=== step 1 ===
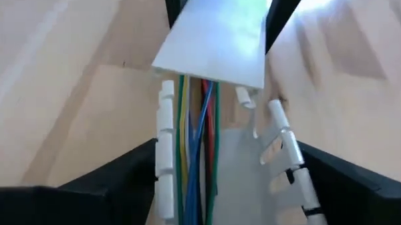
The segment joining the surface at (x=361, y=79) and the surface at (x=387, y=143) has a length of 6cm.
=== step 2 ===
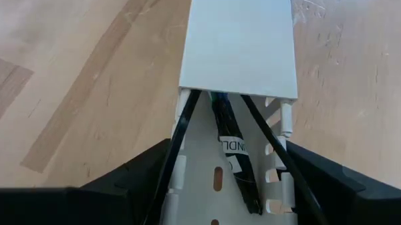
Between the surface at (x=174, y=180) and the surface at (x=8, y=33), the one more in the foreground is the surface at (x=174, y=180).
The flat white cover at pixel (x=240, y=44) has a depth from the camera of 9cm.
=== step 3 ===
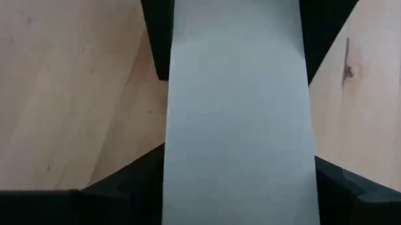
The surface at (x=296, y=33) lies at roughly 8cm from the camera.
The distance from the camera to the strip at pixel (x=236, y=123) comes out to 7cm.
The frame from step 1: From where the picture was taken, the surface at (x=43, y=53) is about 15cm away.
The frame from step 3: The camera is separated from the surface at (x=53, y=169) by 11cm.
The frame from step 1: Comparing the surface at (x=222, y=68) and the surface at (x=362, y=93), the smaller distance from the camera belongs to the surface at (x=222, y=68).
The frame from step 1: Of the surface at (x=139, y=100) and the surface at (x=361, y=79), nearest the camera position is the surface at (x=139, y=100).
